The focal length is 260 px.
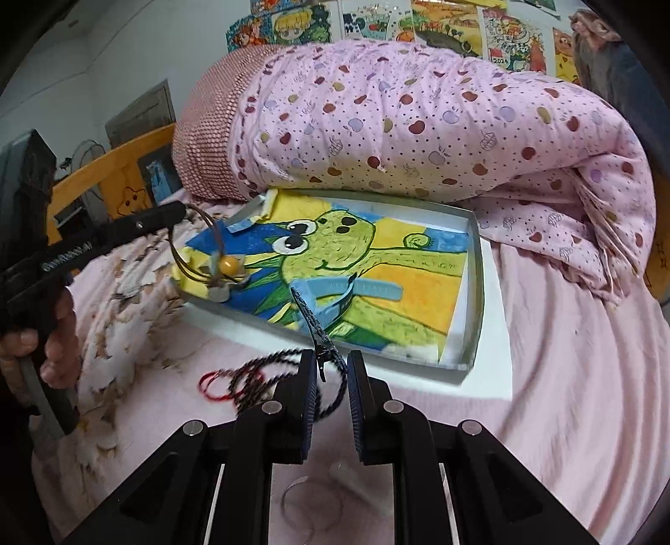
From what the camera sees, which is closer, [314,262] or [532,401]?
[532,401]

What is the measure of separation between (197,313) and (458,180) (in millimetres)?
365

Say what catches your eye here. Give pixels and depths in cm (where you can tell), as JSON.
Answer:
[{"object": "yellow bead", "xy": [229, 263]}, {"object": "bed", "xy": [565, 377]}, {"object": "red strand", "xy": [207, 381]}, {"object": "frog-lined tray", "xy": [478, 294], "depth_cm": 22.3}, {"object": "thin dark hairpin", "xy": [312, 319]}]

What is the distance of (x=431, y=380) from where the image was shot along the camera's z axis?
196 millimetres

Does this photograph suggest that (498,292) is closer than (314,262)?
Yes

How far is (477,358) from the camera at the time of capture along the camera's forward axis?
0.204 m

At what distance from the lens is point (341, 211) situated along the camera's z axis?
1.280ft

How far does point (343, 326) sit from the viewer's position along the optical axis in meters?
0.248

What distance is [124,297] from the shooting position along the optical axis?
0.989 feet

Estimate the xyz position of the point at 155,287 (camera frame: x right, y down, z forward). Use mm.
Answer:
(-262, -7, 322)

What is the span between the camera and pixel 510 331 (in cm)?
21.4

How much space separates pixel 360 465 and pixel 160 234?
50.0 cm

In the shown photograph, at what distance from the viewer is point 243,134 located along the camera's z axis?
34.8cm

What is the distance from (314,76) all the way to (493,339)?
44.9 cm

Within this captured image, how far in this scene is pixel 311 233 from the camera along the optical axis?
369 mm

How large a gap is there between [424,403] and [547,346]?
142 mm

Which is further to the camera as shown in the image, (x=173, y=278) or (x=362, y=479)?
(x=173, y=278)

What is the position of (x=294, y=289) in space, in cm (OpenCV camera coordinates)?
(-3.3, -0.3, 23.4)
